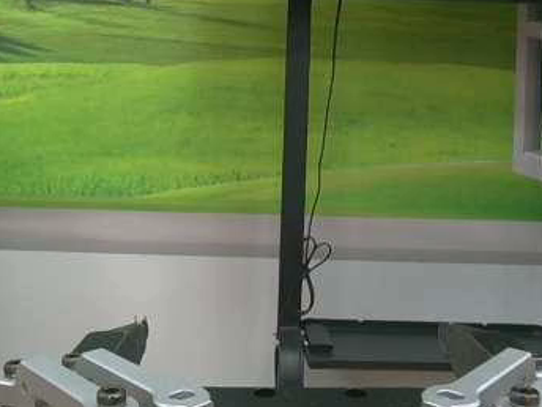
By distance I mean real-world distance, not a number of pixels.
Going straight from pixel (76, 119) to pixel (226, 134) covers 29.3 cm.
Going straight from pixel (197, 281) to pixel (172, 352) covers 14.8 cm.
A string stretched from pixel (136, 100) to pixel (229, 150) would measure 20.4 cm.
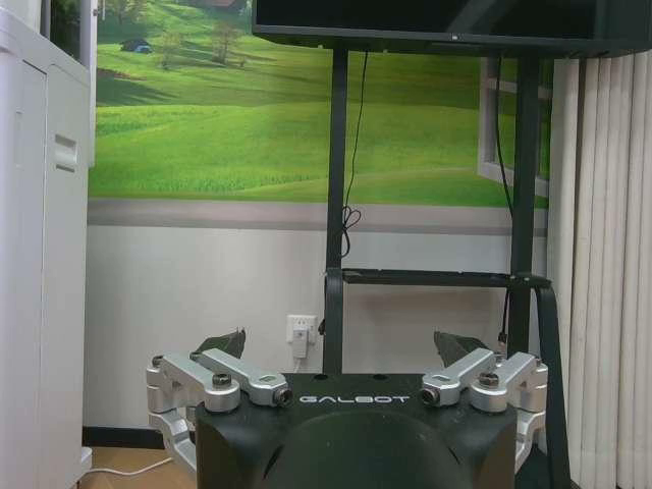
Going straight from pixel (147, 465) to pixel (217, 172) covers 86.6 cm.
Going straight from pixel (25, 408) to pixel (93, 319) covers 46.2 cm.
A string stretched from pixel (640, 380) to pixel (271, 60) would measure 134.4 cm.
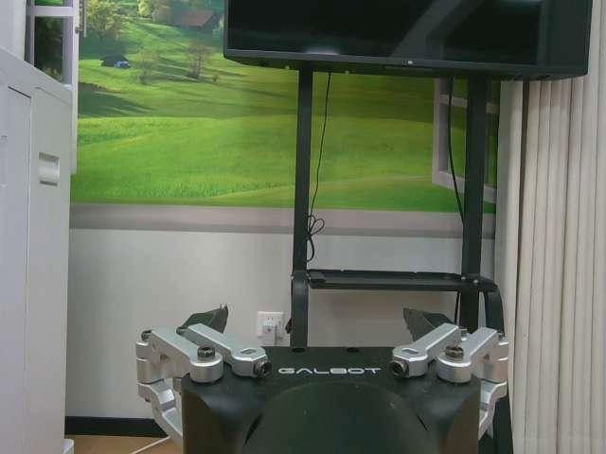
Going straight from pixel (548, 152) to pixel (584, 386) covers 68.4 cm.
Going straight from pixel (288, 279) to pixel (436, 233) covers 50.1 cm.
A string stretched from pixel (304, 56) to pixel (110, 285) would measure 92.1 cm.
